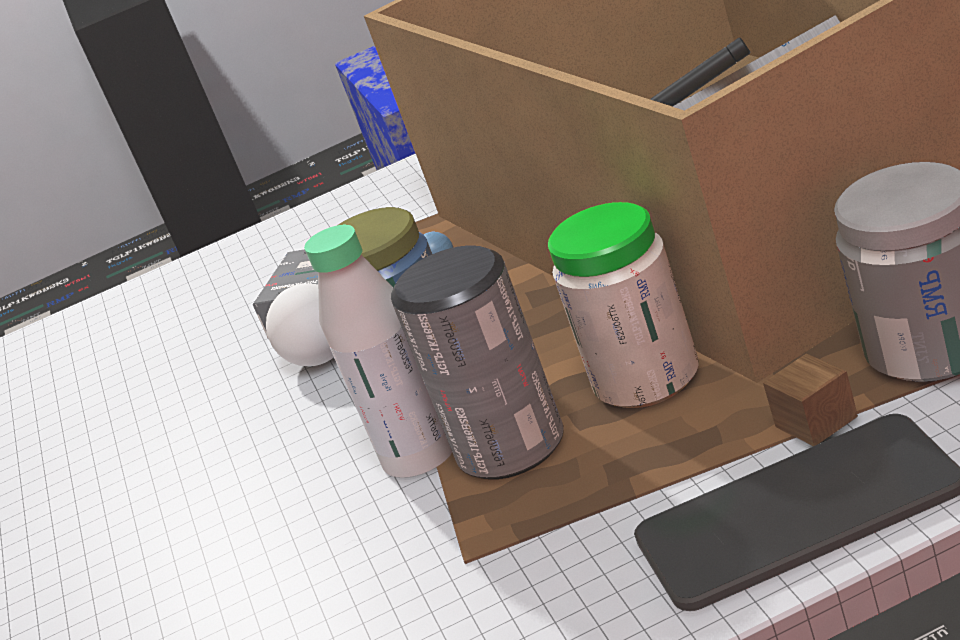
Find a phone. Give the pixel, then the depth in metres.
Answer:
(796, 510), 0.814 metres

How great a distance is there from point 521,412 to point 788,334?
16.1 centimetres

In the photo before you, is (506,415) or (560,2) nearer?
(506,415)

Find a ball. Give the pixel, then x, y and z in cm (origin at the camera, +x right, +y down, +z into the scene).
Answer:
[298, 326], at (-12.1, 0.4, 108.9)

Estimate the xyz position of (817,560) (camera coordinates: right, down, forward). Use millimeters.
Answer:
(164, 117, 790)

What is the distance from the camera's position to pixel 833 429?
86.6cm

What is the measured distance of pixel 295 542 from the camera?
94.8 centimetres

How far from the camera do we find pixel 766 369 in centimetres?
93.2

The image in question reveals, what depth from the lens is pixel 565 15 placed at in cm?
125.6

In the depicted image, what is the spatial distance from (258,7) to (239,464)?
112.50 inches

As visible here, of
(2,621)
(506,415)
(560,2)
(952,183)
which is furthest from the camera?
(560,2)

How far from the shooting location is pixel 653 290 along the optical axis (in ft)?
2.99

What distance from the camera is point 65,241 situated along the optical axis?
149.83 inches

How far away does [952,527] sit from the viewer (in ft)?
2.56

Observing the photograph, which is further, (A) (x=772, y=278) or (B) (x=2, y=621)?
(B) (x=2, y=621)

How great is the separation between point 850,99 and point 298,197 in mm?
2907

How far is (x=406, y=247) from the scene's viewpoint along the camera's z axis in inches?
40.05

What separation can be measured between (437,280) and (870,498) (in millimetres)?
258

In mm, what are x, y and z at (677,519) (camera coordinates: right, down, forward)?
(102, 103, 839)
